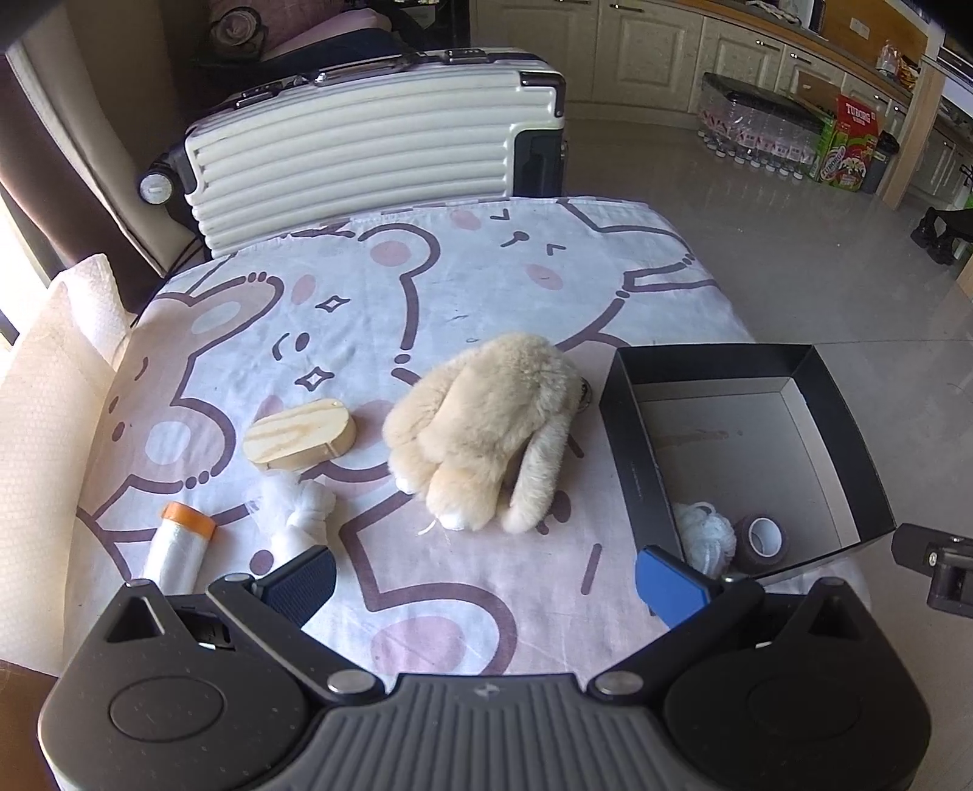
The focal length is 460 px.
Operator: If you removed whichever of the white fluffy ball or the beige plush rabbit is further left in the image, which would remain?
Robot: The white fluffy ball.
Operator: If the white fluffy ball were turned to face the beige plush rabbit, would it be facing to the left or right in the photo?
Robot: Left.
